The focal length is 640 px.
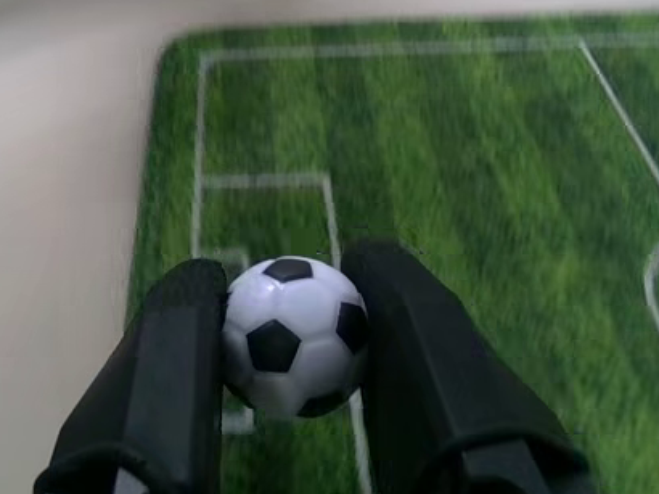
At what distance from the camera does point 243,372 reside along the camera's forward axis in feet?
0.262

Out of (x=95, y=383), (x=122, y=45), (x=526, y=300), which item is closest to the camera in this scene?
(x=95, y=383)

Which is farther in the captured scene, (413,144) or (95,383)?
(413,144)

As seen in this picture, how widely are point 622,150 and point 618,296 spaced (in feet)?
0.138

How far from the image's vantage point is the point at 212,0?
0.190 meters

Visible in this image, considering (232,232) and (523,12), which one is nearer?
(232,232)

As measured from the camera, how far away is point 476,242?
0.459 ft

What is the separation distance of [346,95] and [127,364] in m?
0.114

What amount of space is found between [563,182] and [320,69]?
2.67 inches

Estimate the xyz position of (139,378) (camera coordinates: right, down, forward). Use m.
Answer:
(-0.020, 0.014, 0.065)

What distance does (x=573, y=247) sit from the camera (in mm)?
140

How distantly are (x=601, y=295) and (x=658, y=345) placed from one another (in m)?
0.013

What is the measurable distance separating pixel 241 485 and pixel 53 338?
0.155 ft

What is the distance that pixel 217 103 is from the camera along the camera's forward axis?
0.530ft

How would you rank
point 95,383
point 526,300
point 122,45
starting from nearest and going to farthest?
point 95,383
point 526,300
point 122,45

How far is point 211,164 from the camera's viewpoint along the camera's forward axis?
0.149 m

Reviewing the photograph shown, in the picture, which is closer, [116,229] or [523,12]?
[116,229]

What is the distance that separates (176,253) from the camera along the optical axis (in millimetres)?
133

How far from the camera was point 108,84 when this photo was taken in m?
0.164

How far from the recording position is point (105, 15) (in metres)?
0.184

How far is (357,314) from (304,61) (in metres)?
0.108

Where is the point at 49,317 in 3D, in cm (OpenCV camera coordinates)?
(-5.6, 1.4, 12.2)

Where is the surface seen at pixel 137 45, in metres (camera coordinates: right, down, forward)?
(-0.055, -0.058, 0.175)
